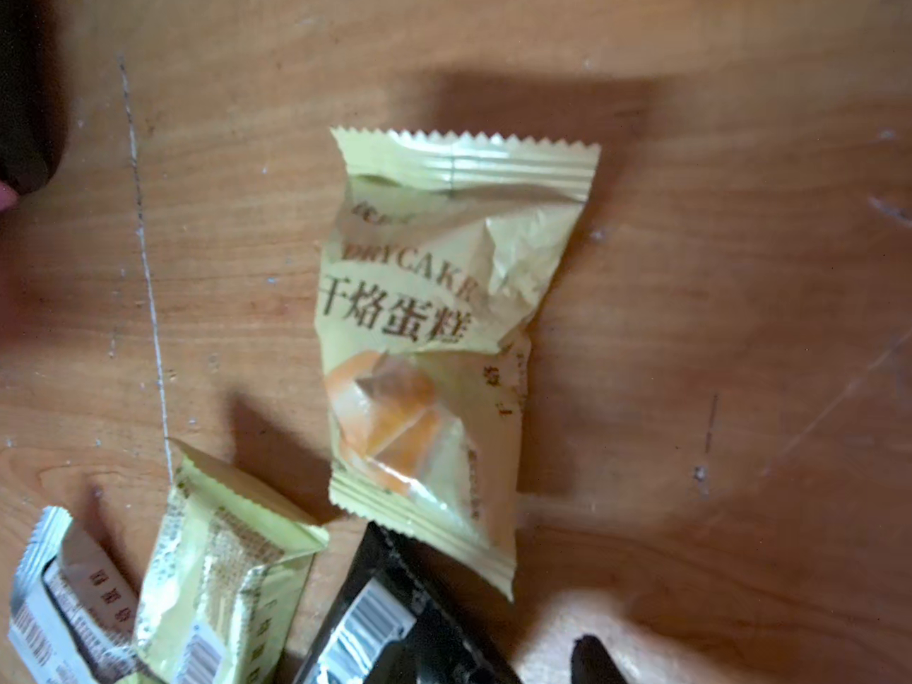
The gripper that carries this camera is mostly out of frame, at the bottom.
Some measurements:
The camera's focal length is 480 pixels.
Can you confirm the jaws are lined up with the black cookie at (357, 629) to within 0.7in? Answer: no
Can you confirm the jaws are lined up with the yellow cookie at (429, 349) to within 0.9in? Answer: no
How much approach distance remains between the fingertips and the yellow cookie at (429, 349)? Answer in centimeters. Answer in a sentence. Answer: Along the gripper's pointing direction, the yellow cookie at (429, 349) lies ahead of the fingertips by 1.9cm.
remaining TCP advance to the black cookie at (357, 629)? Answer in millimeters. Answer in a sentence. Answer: Only counting the approach direction, the black cookie at (357, 629) is forward of the fingertip plane by 18mm.
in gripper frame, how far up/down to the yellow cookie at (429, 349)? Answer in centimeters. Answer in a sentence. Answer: In the tool frame, the vertical correction needed to align with the yellow cookie at (429, 349) is 5.6cm up.
